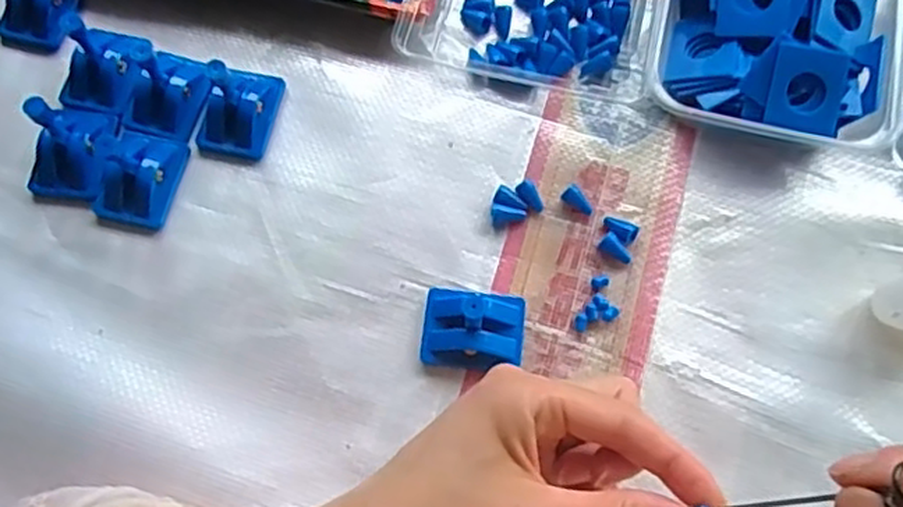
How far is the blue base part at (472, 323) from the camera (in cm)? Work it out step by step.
Endpoints: (421, 328), (524, 328)
Physical size ~ 4.5 cm
Apparent size = 524 - 421 = 103 px
Focal length ~ 790 px
Distance = focal length * physical size / apparent size = 790 * 4.5 / 103 = 34.5 cm
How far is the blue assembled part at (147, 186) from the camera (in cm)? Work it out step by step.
Endpoints: (154, 136), (129, 225)
Physical size ~ 4.3 cm
Apparent size = sqrt((154 - 129)**2 + (225 - 136)**2) = 92 px
Distance = focal length * physical size / apparent size = 790 * 4.3 / 92 = 36.9 cm
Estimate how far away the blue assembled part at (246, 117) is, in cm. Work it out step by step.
Endpoints: (248, 71), (230, 156)
Physical size ~ 4.2 cm
Apparent size = sqrt((248 - 230)**2 + (156 - 71)**2) = 87 px
Distance = focal length * physical size / apparent size = 790 * 4.2 / 87 = 38.1 cm
